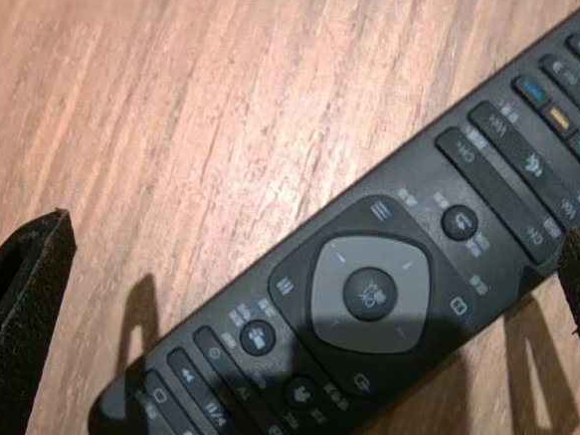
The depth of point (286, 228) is 0.190 metres.
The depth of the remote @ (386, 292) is 0.164 metres.
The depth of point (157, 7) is 0.201 metres.
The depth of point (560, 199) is 0.164 metres.
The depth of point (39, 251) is 0.108 metres.
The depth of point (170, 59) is 0.198 metres.
